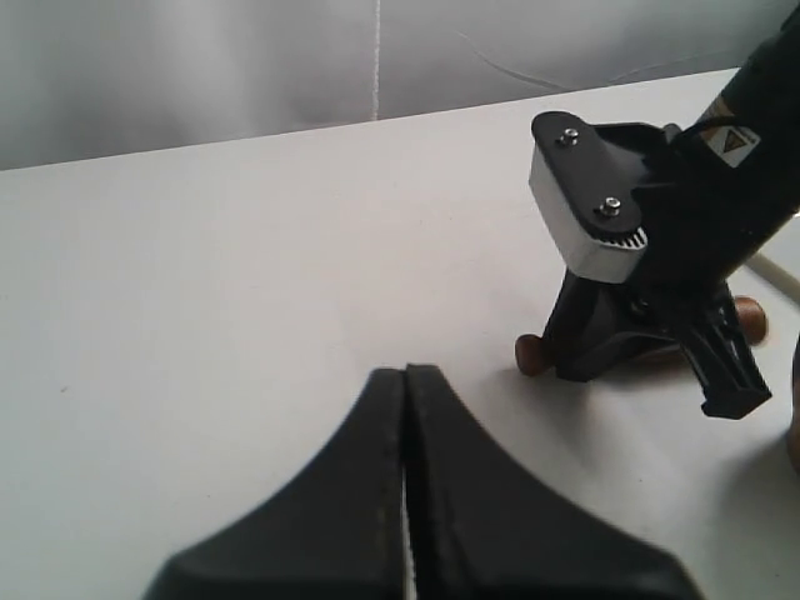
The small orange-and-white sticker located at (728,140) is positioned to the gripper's right.
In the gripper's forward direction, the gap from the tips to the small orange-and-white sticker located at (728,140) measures 0.141 m.
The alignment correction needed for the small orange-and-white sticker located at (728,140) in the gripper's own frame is 0.126 m to the right and 0.035 m up.
